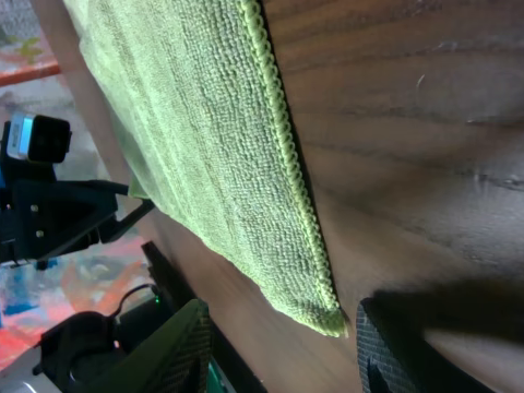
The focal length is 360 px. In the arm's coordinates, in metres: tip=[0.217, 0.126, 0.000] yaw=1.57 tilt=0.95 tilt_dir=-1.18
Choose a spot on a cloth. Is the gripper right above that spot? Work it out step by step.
Cloth: pixel (177, 54)
Going straight down, the gripper lands at: (331, 288)
Error right in the image ≈ -0.084 m
Error up in the image ≈ 0.043 m
Image right, in the arm's axes = (cos(yaw), sin(yaw)) = (cos(1.57), sin(1.57)) = (0.001, 1.000)
Image up, in the arm's axes = (-sin(yaw), cos(yaw)) = (-1.000, 0.001)
Move = error right · image right + error up · image up = -0.084 · (0.001, 1.000) + 0.043 · (-1.000, 0.001) = (-0.043, -0.084) m
New position = tip + move = (0.217, 0.126) + (-0.043, -0.084) = (0.174, 0.042) m
Distance to move = √((-0.043)² + (-0.084)²) = 0.094 m
Lined up (within 0.02 m)? 0.094 ≥ 0.02, so no
